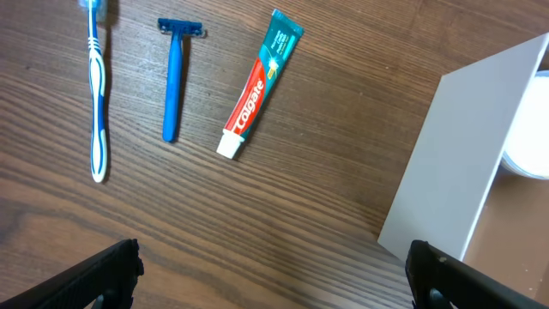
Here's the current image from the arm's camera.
Estimate the sideways and vertical offset of the blue razor seen at (182,28) from the gripper's line of sight. [meters] Just the number. Positive means right and down.
-0.085, -0.065
What left-right and up-down translation of the end effector aligns it with the toothpaste tube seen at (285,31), leaving depth alone, in meters? Just the number. Positive means right and down.
0.010, -0.062
Measure the sideways offset of the blue-and-white toothbrush from the jaws. [meters] Just the number. Count right as positive.
-0.162
How much more forward travel do the fingers need to be level with the toothpaste tube, in meters? Just the number.
0.215
What is the depth value of the blue-and-white toothbrush, in meters? Just the number.
0.254
How far away along the pointing direction is the blue razor seen at (182,28) from the gripper fingertips, in meters? Just the number.
0.208
